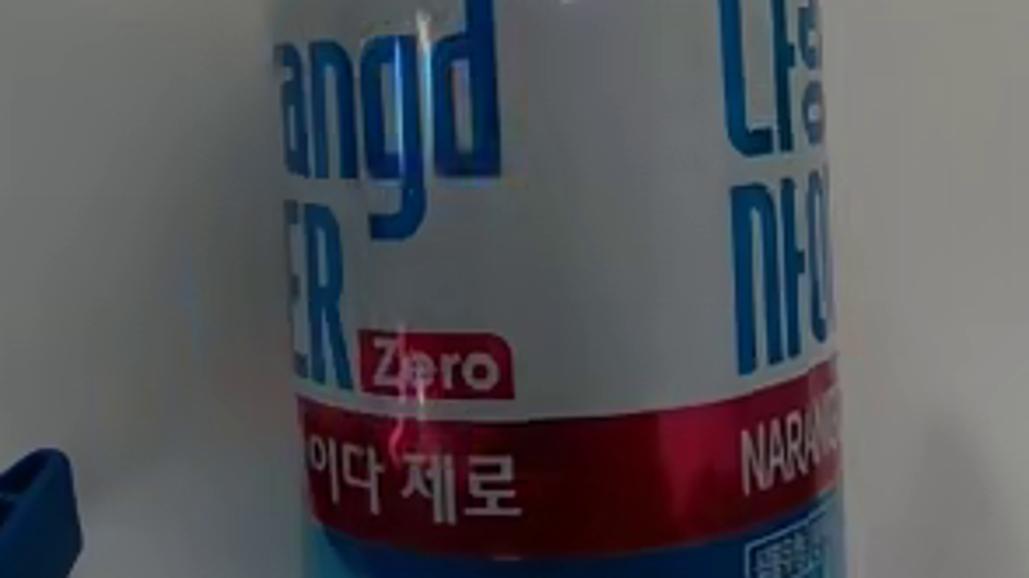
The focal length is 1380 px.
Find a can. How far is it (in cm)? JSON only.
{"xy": [575, 530], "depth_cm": 11.2}
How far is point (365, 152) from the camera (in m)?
0.115
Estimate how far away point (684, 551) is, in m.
0.113
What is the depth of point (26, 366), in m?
0.145
